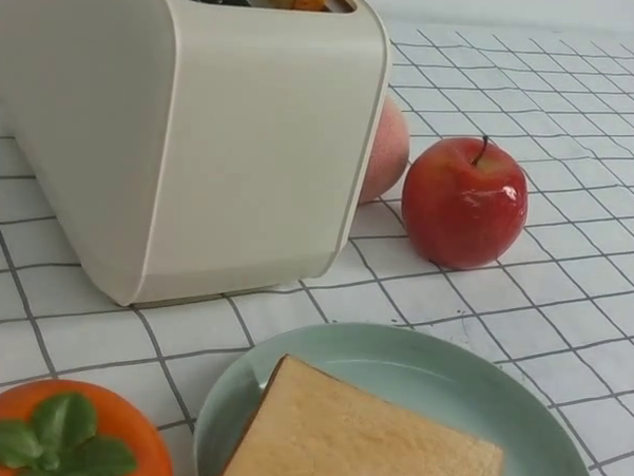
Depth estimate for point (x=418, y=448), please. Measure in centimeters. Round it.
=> 42 cm.
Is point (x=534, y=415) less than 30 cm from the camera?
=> No.
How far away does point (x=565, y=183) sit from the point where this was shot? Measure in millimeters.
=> 739 mm.
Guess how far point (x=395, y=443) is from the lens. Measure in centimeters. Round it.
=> 42 cm.
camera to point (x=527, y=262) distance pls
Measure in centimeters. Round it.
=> 62 cm.
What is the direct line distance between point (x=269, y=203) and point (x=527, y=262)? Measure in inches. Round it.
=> 9 in.
